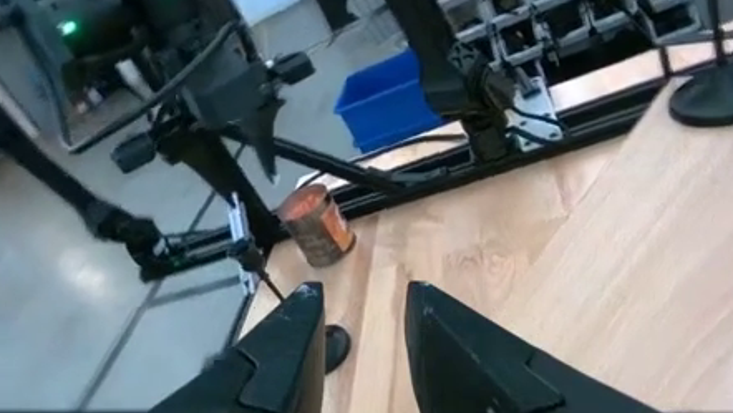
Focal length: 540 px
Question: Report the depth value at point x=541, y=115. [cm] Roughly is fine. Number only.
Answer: 75

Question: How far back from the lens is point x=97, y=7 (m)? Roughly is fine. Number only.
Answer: 0.37

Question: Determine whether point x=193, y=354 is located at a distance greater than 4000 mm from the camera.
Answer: No.

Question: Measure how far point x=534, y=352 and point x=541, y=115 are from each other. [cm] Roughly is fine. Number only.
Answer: 72

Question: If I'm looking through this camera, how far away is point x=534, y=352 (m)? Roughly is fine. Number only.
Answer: 0.08

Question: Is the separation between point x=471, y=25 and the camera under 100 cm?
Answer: No.

